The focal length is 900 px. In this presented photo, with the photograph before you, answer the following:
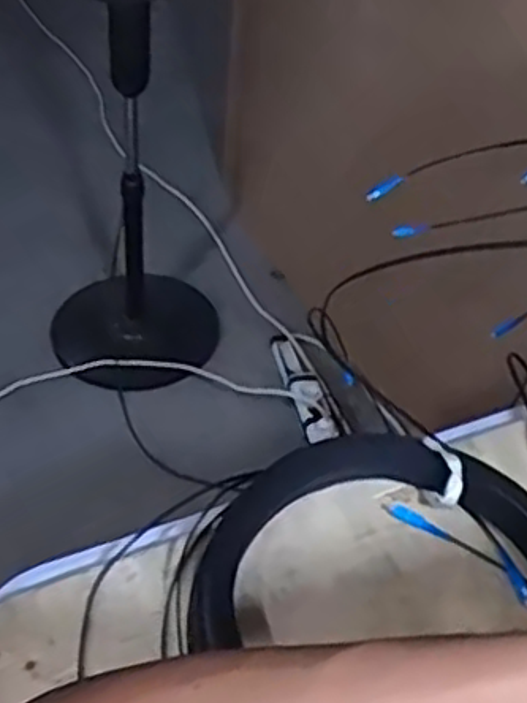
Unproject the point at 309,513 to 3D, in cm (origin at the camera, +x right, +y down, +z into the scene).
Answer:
(3.9, 13.3, 75.9)

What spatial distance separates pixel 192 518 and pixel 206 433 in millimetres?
1072

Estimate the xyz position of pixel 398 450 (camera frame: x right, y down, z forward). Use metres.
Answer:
(0.116, 0.084, 0.776)

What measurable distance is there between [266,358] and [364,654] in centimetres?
201.6

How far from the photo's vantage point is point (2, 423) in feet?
6.084

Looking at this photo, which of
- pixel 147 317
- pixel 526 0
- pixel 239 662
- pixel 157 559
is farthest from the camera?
pixel 147 317

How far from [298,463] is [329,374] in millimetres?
1302

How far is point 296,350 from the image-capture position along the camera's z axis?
209.3 cm

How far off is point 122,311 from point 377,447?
137.0 centimetres

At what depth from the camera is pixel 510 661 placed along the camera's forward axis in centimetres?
34.1

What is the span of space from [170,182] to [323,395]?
2.472ft

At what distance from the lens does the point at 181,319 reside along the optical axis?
2028mm

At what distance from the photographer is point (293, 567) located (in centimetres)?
73.6

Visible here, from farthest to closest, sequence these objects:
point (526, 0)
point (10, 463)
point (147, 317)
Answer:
1. point (147, 317)
2. point (10, 463)
3. point (526, 0)

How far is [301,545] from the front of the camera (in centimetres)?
74.5

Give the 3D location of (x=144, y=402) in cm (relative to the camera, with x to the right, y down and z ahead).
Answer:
(-24.7, 10.4, 191.1)

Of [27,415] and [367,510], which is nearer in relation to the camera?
[367,510]

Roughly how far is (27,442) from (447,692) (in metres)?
1.599

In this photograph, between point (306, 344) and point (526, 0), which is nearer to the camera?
point (526, 0)

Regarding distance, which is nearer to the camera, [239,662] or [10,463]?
[239,662]

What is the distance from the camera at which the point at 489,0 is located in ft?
5.366

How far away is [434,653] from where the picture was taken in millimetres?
348

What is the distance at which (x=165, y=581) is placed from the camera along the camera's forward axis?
719mm
